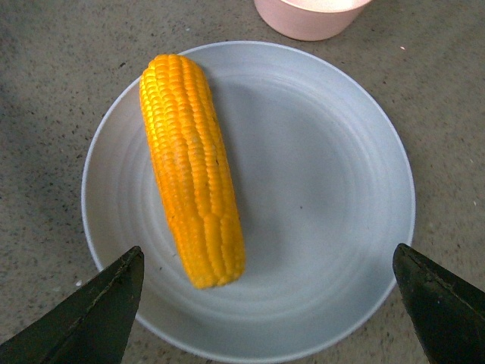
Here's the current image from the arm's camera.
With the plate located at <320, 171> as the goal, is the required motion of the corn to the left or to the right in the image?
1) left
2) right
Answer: 2
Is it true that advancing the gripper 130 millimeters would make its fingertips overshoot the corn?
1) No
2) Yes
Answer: 2
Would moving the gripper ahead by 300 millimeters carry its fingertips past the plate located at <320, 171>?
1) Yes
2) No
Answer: 1
